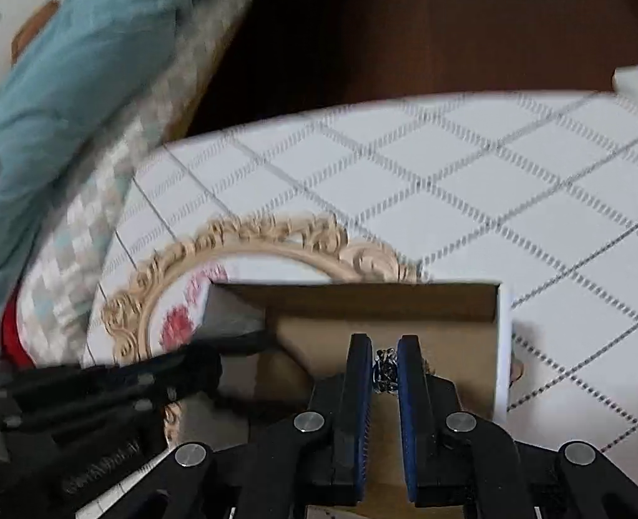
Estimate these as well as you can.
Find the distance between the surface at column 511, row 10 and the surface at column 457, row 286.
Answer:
1141 mm
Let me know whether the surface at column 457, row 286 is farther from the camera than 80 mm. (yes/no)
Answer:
Yes
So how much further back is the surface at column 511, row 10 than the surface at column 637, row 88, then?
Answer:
434 mm
